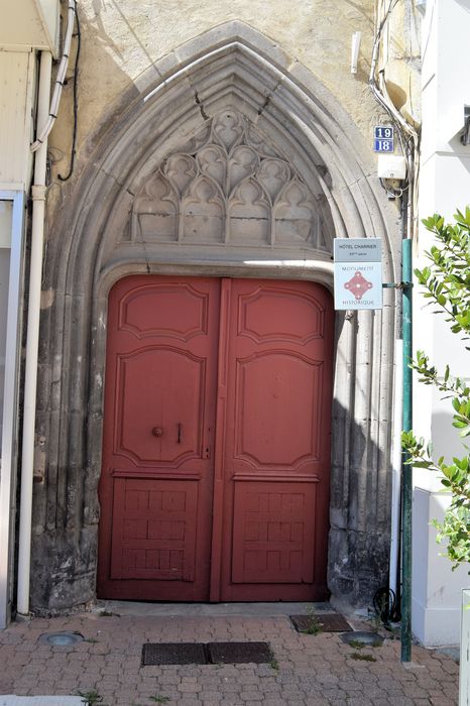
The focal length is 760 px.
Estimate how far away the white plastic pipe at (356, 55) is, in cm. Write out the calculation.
Endpoints: (356, 31), (354, 74)
Actual span: about 31.0 cm
Apparent span = sqrt((356 - 354)^2 + (74 - 31)^2) = 43 px
Depth = focal length * actual span / apparent span = 760 * 31.0 / 43 = 547.9 cm
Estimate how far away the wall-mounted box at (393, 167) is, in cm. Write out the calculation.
Endpoints: (377, 167), (406, 167)
Actual span: about 20.7 cm
Apparent span = 406 - 377 = 29 px
Depth = focal length * actual span / apparent span = 760 * 20.7 / 29 = 542.5 cm
